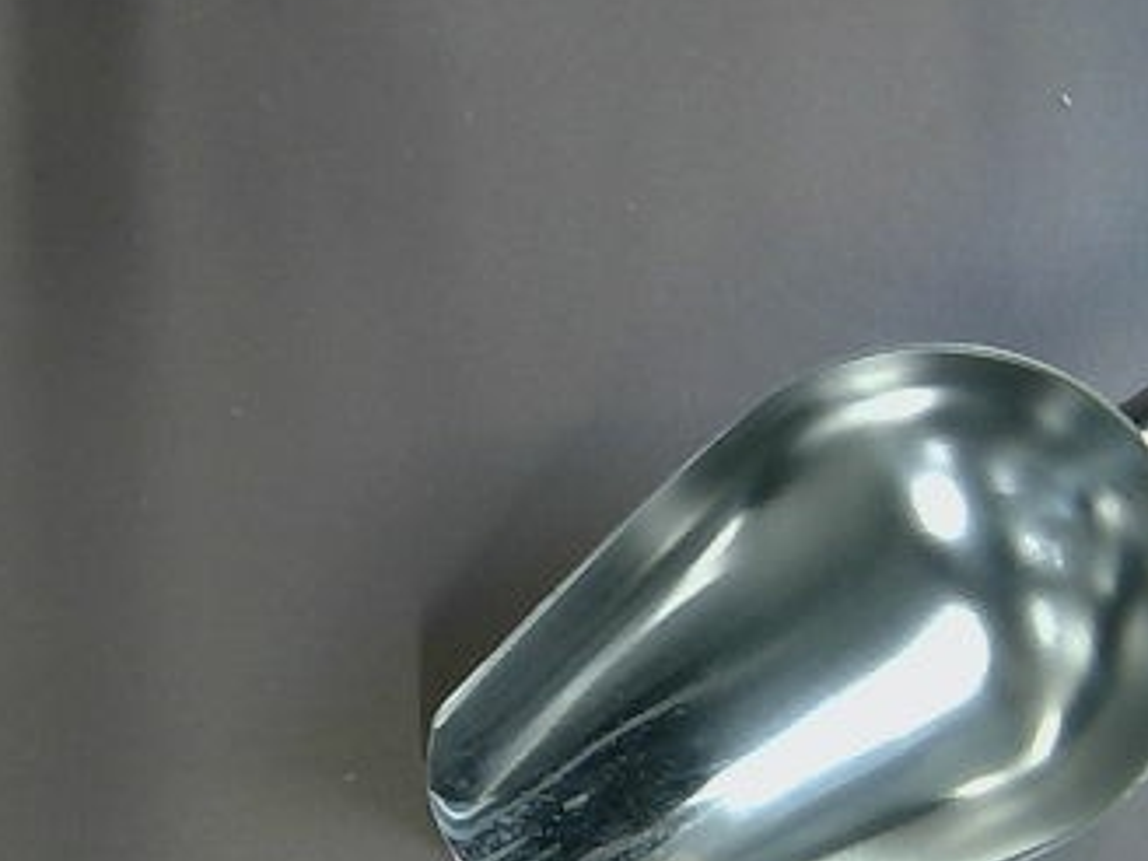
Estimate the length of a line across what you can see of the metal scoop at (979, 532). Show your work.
Actual size ~ 9.1 cm
Endpoints: (897, 351), (1103, 807)
Size in the image = sqrt((1103 - 897)**2 + (807 - 351)**2) = 500 px
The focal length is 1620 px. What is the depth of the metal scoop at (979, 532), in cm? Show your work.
Distance = focal length * actual size / size in the image = 1620 * 9.1 / 500 = 29.5 cm
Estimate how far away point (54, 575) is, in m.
0.327
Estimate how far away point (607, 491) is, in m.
0.331
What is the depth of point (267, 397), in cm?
32.9
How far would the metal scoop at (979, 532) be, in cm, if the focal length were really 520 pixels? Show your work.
Distance = focal length * actual size / size in the image = 520 * 9.1 / 500 = 9.5 cm
